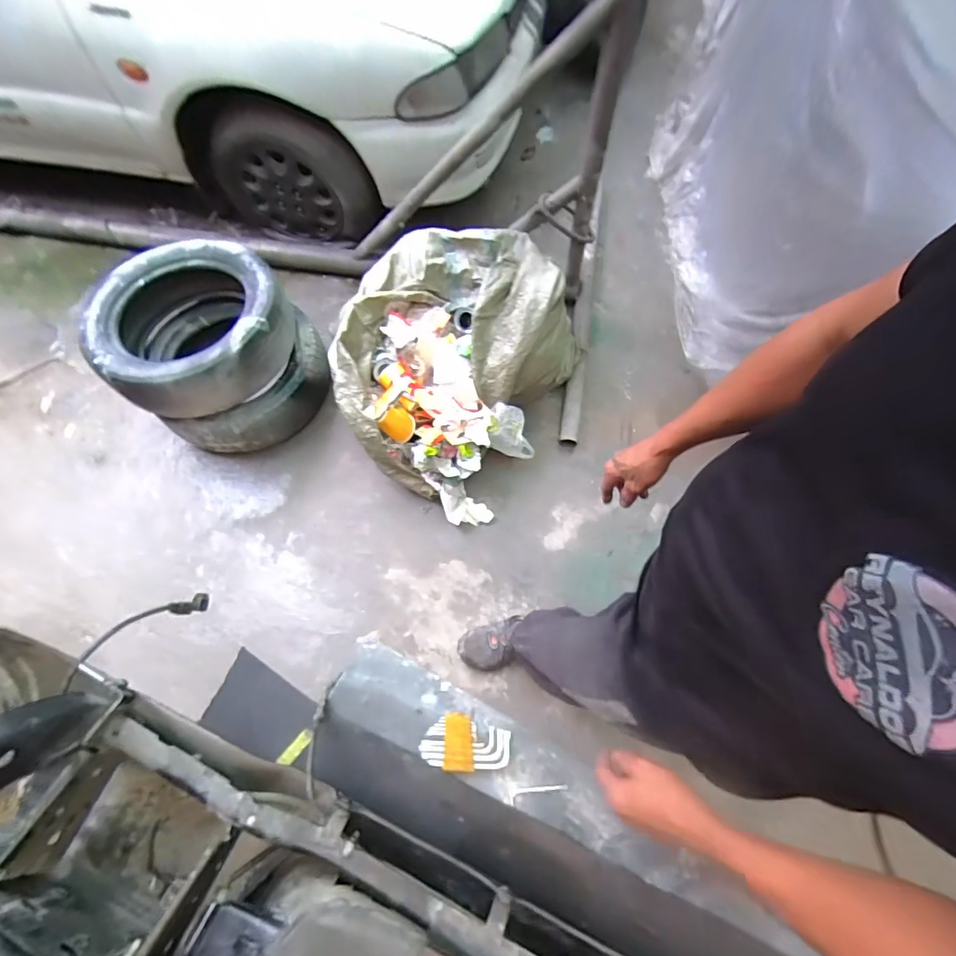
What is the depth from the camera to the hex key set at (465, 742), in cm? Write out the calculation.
Edges: (419, 742), (511, 742)
Real size across the view: about 12.6 cm
Apparent size = 511 - 419 = 92 px
Focal length: about 470 px
Depth = focal length * real size / apparent size = 470 * 12.6 / 92 = 64.4 cm
